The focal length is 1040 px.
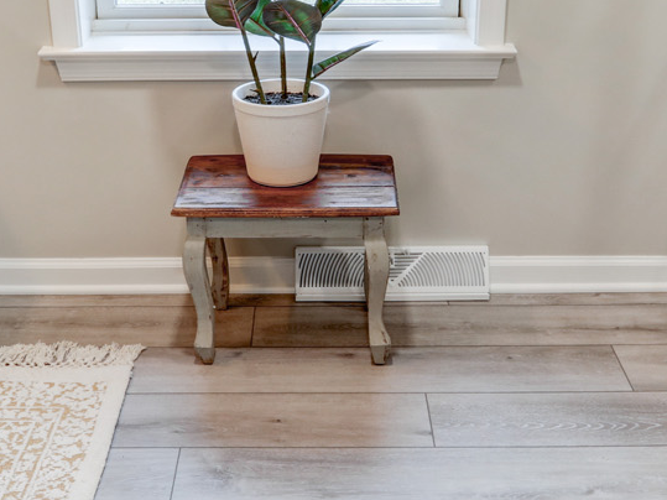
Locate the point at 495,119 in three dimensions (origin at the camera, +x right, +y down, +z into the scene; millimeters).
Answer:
(397, -321, 2526)

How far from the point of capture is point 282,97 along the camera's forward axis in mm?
2275

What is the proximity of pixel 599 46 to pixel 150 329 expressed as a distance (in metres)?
1.28

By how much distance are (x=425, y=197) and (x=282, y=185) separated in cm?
46

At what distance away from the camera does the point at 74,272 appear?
268 centimetres

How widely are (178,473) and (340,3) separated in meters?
1.05

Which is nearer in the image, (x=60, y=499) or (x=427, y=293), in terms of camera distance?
(x=60, y=499)

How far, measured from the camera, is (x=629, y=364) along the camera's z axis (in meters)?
2.38

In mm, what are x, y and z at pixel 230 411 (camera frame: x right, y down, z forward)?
(-218, 341, 2208)

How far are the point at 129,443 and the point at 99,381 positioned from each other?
0.79 feet

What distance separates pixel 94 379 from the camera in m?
2.30

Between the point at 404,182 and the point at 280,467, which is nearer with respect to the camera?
the point at 280,467

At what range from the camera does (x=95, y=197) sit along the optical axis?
2.60 m

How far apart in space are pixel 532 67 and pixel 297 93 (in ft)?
1.90

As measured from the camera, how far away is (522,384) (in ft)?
7.55

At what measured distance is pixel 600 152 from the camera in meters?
2.58

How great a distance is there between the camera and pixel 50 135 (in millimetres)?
2527

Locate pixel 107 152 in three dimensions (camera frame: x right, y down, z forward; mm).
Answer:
(-559, -241, 2548)

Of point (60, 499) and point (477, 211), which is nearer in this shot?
point (60, 499)

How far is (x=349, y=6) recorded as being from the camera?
99.7 inches

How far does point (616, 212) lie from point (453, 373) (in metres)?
0.66
